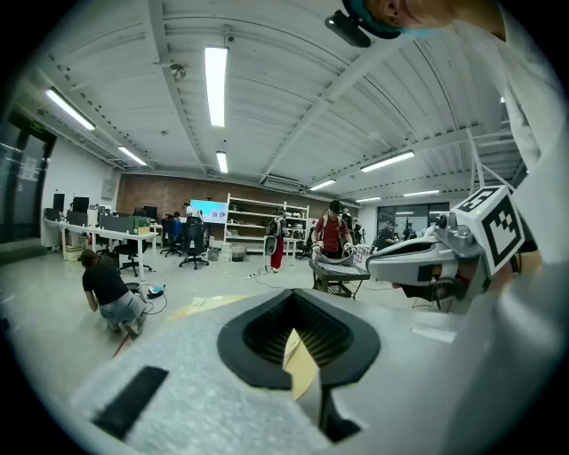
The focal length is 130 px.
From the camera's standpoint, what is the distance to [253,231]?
481.4 cm

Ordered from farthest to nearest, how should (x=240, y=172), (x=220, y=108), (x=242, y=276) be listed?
(x=240, y=172), (x=242, y=276), (x=220, y=108)

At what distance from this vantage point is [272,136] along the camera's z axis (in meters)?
2.44

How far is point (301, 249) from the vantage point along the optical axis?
16.415ft

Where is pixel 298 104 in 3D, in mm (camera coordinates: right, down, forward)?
(112, -1768, 1598)

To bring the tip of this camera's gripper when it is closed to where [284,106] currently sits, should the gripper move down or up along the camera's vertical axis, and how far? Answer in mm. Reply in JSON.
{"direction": "up", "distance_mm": 1836}

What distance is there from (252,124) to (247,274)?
3026mm

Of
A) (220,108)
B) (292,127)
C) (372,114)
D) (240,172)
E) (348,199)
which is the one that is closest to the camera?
(220,108)

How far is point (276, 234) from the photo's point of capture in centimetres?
306.1

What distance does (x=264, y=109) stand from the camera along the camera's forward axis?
68.09 inches

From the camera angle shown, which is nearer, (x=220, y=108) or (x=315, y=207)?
(x=220, y=108)

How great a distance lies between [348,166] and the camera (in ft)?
11.19

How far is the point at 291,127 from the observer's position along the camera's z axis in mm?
2148

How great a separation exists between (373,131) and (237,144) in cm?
282.1

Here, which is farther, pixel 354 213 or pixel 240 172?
pixel 354 213

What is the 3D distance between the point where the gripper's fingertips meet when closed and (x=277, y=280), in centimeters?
280.9

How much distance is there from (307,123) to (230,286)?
2968 mm

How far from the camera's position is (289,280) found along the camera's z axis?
8.920 ft

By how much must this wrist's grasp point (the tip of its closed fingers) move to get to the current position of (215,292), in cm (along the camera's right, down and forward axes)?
(-118.5, 103.2, 170.6)

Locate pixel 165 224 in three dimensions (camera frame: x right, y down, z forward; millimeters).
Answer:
(-3323, 14, 2827)

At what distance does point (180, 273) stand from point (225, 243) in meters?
1.84

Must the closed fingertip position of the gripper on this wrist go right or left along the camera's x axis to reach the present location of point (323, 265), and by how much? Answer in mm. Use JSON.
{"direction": "right", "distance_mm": 418}

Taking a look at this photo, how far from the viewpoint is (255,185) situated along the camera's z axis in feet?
16.22

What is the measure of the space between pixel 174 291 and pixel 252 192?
13.383 feet

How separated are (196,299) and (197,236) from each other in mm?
2582

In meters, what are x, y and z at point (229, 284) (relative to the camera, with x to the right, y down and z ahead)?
(-1.091, 1.097, 2.173)

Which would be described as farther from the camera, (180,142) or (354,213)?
(354,213)
